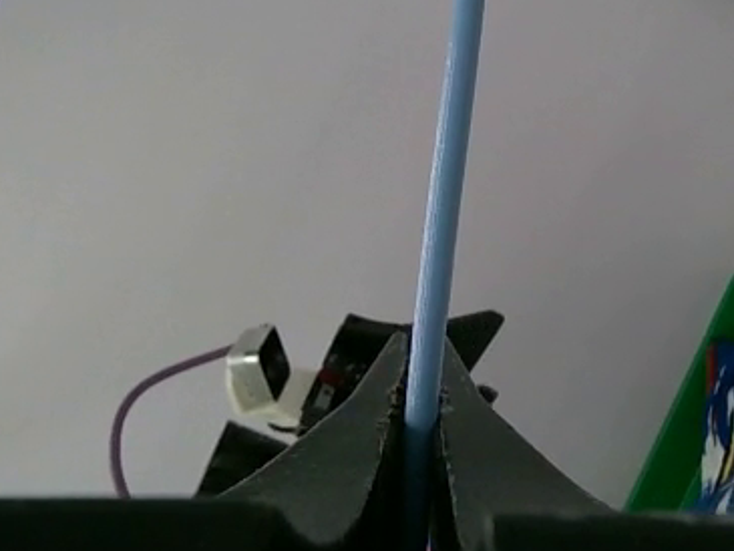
Operator: does point column 523, row 212 exceed 40 centimeters in distance from the camera
Yes or no?
Robot: yes
Operator: How far away from the viewer does point column 196, row 103 sit, in centimetres?
Robot: 84
Operator: Can you estimate how far point column 196, row 103 is from point column 523, row 212, in centimetres?
Robot: 37
Operator: Camera distance of point column 541, row 356, in centimetres?
Robot: 90
Operator: Which has the lower depth value, point column 266, row 395 or point column 306, row 137?
Robot: point column 266, row 395
Operator: Has point column 278, row 387 got more than 100 centimeters of space between it and the camera? Yes or no?
Robot: no
Operator: I want to know how far point column 306, row 137 is from point column 606, row 153. I need it in centimetres.
Robot: 33
Operator: the depth at point column 606, row 153, in centimetres?
Robot: 86
